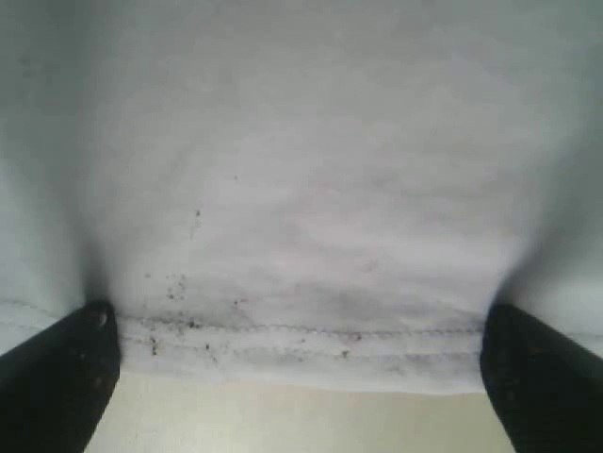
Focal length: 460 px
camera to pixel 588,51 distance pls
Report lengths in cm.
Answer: roughly 8.9cm
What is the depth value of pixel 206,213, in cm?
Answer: roughly 10.5cm
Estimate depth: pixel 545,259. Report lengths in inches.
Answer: roughly 4.3in
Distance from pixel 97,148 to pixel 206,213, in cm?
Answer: roughly 2.7cm
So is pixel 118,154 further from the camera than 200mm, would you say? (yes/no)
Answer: no
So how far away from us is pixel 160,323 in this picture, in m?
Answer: roughly 0.117m
